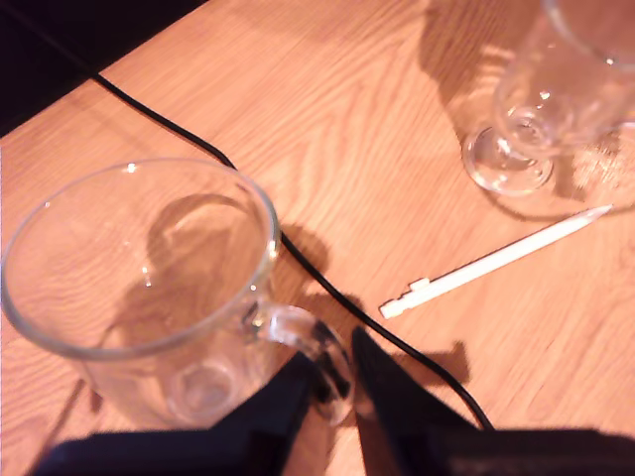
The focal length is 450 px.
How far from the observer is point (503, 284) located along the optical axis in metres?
0.249

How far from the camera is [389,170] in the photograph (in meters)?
0.273

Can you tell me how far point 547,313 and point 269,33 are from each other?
25.0 cm

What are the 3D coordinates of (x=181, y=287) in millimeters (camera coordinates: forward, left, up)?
(157, 52, -14)

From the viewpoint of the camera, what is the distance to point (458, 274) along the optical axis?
24.5 centimetres

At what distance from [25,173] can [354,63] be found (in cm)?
21.4

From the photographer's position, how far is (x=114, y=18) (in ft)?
0.994

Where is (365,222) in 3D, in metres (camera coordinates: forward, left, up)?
(0.260, -0.021, 0.014)

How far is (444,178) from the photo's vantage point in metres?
0.271

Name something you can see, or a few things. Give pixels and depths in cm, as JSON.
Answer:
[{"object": "pen", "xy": [496, 260], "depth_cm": 24.9}]

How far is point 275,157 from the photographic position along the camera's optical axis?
27.4 centimetres

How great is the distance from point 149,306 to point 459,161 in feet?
0.660

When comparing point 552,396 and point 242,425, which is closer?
point 242,425

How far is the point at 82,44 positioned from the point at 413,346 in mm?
283

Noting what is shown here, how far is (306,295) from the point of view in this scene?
24.5cm

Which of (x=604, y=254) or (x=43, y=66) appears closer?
(x=604, y=254)

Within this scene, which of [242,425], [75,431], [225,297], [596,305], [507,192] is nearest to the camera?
[242,425]

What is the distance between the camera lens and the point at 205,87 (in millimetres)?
291
